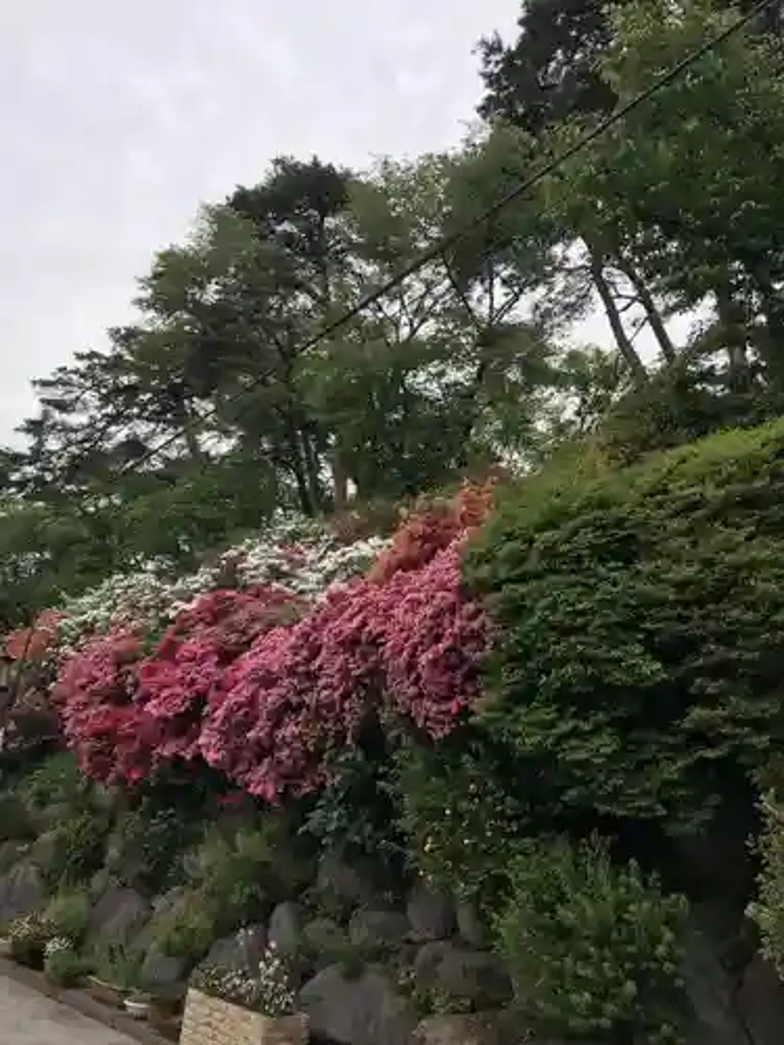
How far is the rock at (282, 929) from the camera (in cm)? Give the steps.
Edges: (286, 901), (286, 956)
Physical span ≈ 32.7 cm
Apparent span = 956 - 901 = 55 px
Focal length ≈ 1120 px
Distance = focal length · physical span / apparent span = 1120 · 32.7 / 55 = 665.9 cm
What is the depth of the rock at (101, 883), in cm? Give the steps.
Edges: (108, 872), (90, 893)
Physical span ≈ 23.0 cm
Apparent span = √((108 - 90)² + (893 - 872)²) = 28 px
Distance = focal length · physical span / apparent span = 1120 · 23.0 / 28 = 920.0 cm
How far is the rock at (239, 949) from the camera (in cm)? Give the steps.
Edges: (209, 949), (264, 949)
Physical span ≈ 33.2 cm
Apparent span = 264 - 209 = 55 px
Distance = focal length · physical span / apparent span = 1120 · 33.2 / 55 = 676.1 cm
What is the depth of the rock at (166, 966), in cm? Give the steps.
Edges: (141, 965), (184, 978)
Physical span ≈ 29.8 cm
Apparent span = √((184 - 141)² + (978 - 965)²) = 45 px
Distance = focal length · physical span / apparent span = 1120 · 29.8 / 45 = 741.7 cm
